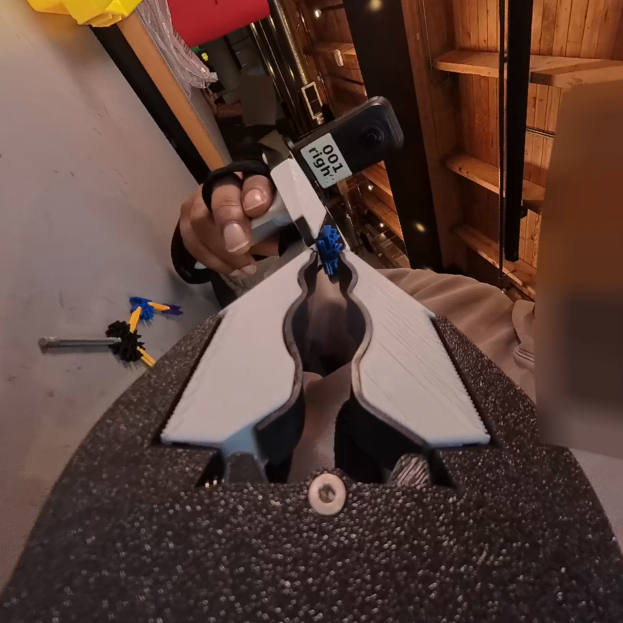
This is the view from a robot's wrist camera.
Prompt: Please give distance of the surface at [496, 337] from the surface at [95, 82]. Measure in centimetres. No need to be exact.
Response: about 50 centimetres

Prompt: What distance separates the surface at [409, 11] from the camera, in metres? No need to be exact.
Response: about 3.12 metres

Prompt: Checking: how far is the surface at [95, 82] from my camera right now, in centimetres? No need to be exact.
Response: about 35 centimetres

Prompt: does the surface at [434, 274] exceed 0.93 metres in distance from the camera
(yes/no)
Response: no

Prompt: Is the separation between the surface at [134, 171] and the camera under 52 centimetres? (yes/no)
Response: yes

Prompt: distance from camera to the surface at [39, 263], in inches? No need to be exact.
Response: about 6 inches

